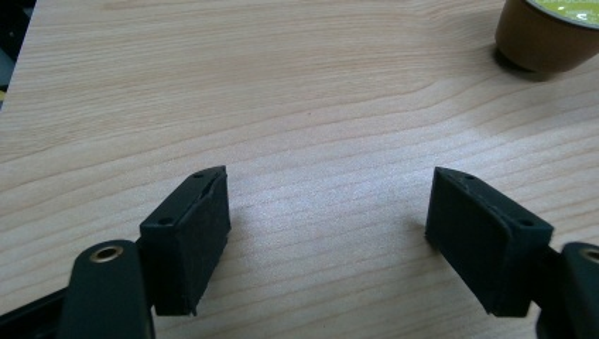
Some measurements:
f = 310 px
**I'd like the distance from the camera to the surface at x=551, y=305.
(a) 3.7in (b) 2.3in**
(b)

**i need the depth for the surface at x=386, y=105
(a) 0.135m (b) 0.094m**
(a)

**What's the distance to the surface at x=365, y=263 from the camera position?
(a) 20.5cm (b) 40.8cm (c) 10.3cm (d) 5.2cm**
(c)

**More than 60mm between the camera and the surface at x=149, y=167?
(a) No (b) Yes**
(b)

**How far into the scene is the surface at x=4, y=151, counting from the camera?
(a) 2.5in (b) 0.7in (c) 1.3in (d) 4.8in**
(d)

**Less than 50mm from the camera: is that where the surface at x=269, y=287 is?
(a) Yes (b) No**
(b)

